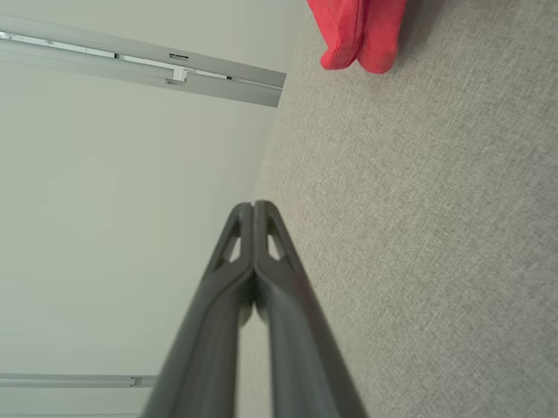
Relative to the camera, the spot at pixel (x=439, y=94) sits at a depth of 19 centimetres.
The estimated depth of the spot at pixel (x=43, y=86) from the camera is 60 centimetres.
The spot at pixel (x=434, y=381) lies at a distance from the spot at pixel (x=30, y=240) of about 84 centimetres.
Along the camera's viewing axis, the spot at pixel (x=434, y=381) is 19 centimetres out.
